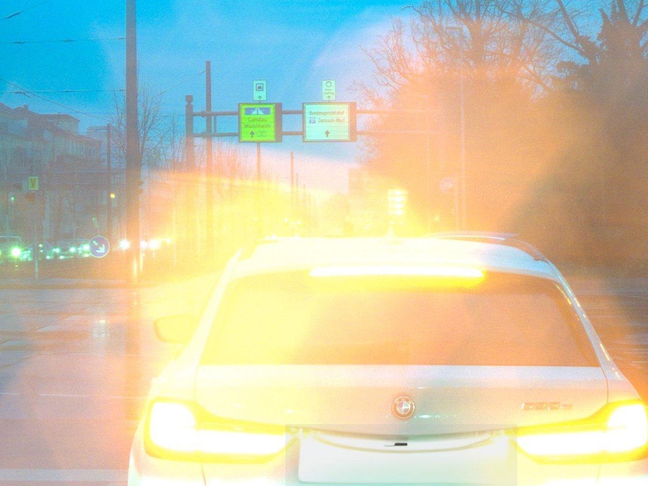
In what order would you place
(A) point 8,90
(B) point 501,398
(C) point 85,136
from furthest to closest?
(A) point 8,90 → (C) point 85,136 → (B) point 501,398

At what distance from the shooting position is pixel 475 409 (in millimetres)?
4847

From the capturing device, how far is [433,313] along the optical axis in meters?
4.90

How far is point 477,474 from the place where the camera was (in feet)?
15.8

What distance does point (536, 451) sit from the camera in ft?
16.0

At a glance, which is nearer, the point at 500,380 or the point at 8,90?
the point at 500,380

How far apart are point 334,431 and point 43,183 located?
44.8 meters

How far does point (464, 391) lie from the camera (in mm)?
4870

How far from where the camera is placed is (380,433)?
191 inches

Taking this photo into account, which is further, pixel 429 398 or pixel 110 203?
pixel 110 203

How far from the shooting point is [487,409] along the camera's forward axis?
4.85 metres

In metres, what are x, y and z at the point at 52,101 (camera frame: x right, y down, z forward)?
(-8.28, -4.28, 48.92)

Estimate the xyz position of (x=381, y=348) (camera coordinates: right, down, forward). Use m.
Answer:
(0.18, 0.32, 4.86)

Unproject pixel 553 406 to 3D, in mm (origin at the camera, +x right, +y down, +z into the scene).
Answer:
(703, 498, 4869)

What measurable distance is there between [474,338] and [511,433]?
1.01 feet

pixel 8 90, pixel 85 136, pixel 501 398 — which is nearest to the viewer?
pixel 501 398

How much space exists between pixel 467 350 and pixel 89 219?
1601 inches

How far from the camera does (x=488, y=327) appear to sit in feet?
16.1

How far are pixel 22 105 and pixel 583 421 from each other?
45190mm

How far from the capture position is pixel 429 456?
188 inches

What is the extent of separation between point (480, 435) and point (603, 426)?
15.1 inches

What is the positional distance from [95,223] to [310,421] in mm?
40512
